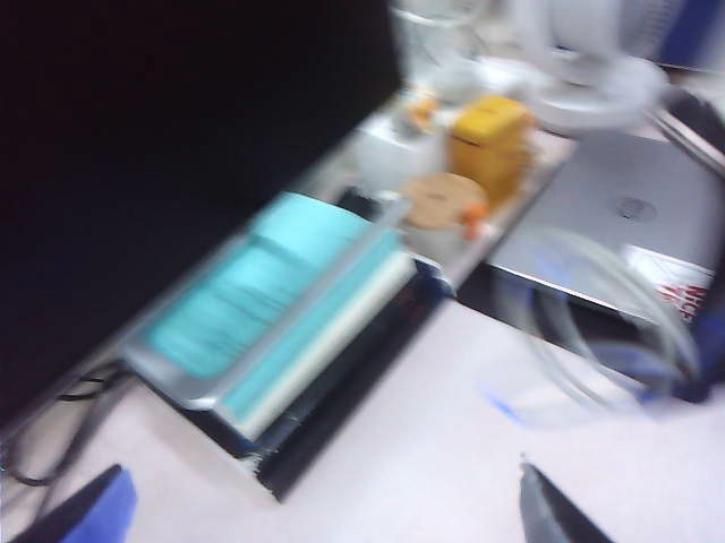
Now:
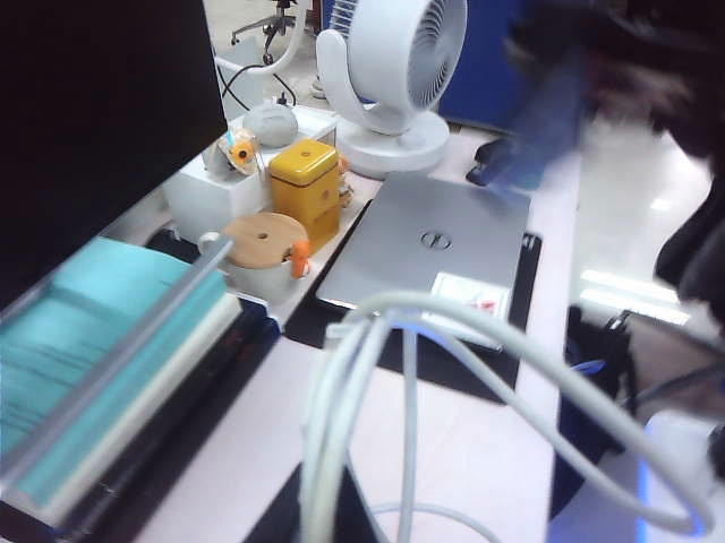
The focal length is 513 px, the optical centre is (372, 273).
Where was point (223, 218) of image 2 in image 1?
[405, 178]
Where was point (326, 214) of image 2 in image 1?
[509, 176]
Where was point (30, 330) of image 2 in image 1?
[239, 273]
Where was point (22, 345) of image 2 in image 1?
[233, 285]
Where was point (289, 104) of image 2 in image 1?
[479, 57]
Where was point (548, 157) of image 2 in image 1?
moved
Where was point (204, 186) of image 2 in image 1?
[389, 146]
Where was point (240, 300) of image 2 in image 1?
[415, 261]
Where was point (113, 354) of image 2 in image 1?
[302, 300]
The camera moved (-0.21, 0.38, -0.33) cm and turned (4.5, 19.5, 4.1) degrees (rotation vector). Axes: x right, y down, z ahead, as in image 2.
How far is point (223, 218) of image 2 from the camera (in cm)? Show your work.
Same point in image 1: (405, 178)
Lens distortion: small
Without the rotation = (405, 178) rotated by (-4.5, -19.5, -4.1) degrees = (222, 221)
Disparity in y = 221 − 218 = 3 px, too small to triangulate
Estimated depth ≈ 65.4 cm
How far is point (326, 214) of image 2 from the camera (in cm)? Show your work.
Same point in image 1: (509, 176)
Lens distortion: small
Without the rotation = (509, 176) rotated by (-4.5, -19.5, -4.1) degrees = (325, 217)
Disparity in y = 217 − 214 = 3 px, too small to triangulate
Estimated depth ≈ 70.8 cm
